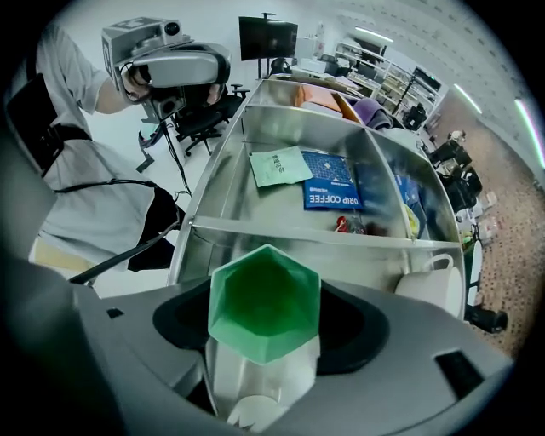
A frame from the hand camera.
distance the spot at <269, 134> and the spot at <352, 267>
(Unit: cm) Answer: 27.0
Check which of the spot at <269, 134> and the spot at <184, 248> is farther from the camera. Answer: spot at <269, 134>
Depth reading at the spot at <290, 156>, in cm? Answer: 22.2
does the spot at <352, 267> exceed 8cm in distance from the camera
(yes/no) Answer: yes
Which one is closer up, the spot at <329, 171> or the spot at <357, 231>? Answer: spot at <357, 231>
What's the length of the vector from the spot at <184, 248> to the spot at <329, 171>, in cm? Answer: 23.8
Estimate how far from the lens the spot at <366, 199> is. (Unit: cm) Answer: 18.6
